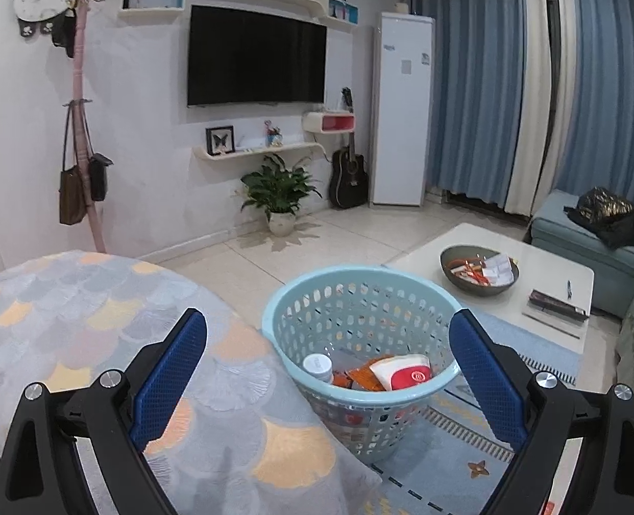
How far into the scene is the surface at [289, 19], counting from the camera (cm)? Around 167.8 centimetres
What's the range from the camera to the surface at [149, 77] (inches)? Around 52.8 inches
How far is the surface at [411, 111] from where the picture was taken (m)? Around 2.318 metres
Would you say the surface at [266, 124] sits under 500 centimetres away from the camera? Yes
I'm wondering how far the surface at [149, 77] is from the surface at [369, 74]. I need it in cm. Around 193.7 centimetres
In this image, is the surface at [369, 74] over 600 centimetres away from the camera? No
